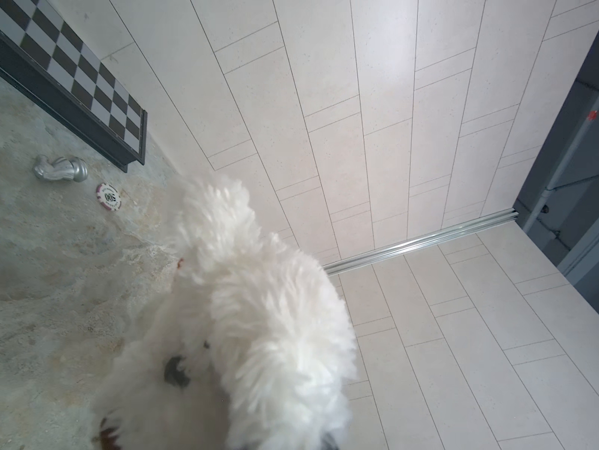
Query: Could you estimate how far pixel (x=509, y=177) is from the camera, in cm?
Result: 81.4 cm
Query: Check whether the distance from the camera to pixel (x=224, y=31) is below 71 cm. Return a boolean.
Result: True
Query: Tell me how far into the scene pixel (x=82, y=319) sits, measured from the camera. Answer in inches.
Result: 10.9 in
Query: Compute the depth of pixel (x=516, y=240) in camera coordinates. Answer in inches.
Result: 34.7 in
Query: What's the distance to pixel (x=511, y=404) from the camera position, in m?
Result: 0.633 m
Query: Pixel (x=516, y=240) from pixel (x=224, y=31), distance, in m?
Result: 1.029 m
